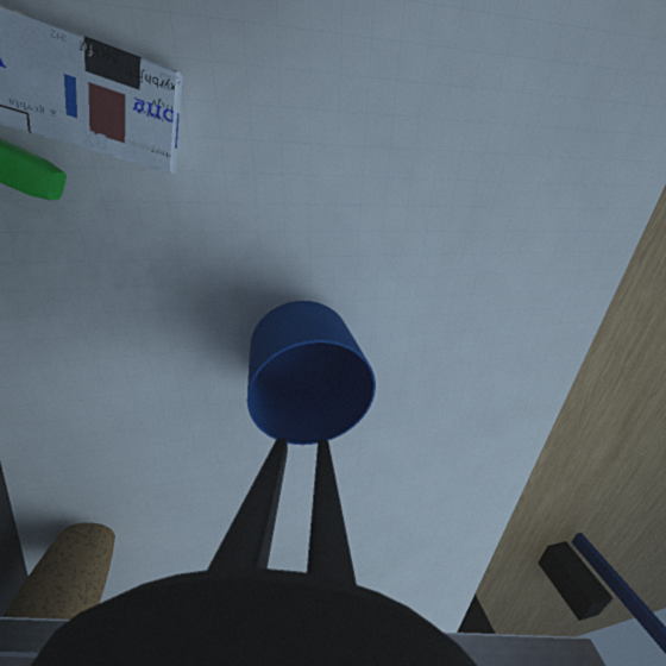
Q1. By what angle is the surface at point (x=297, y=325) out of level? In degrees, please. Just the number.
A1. 89

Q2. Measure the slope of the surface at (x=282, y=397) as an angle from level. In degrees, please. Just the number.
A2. 89

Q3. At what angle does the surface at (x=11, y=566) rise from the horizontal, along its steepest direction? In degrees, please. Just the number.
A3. 90

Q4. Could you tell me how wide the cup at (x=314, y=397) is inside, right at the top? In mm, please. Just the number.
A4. 59

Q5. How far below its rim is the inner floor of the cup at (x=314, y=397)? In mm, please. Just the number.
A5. 46

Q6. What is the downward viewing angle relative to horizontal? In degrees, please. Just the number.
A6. 60

